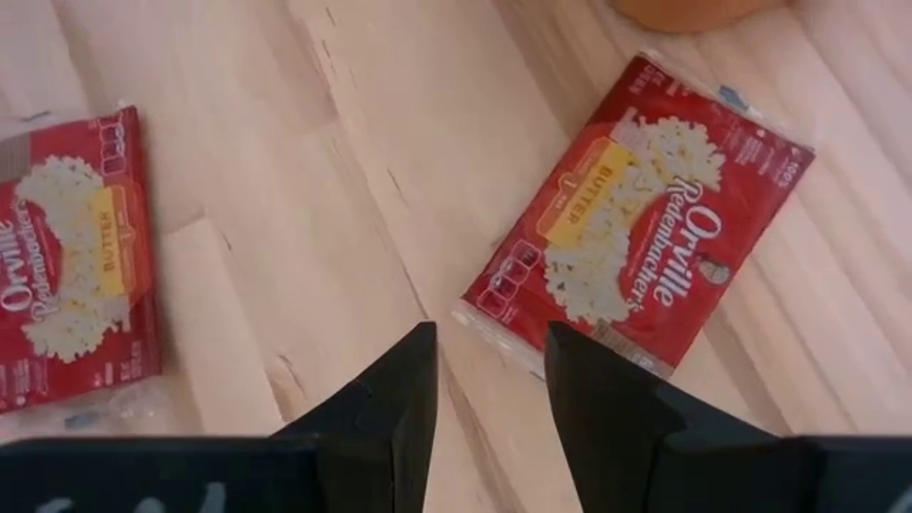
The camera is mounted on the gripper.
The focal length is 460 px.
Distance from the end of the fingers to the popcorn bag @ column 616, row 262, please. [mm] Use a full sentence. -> Measured at the fingertips, my distance to the popcorn bag @ column 616, row 262 is 139 mm.
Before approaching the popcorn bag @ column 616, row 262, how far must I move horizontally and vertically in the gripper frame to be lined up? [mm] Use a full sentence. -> The in-plane displacement from the gripper axis to the popcorn bag @ column 616, row 262 amounts to 70 mm to the right and 26 mm down.
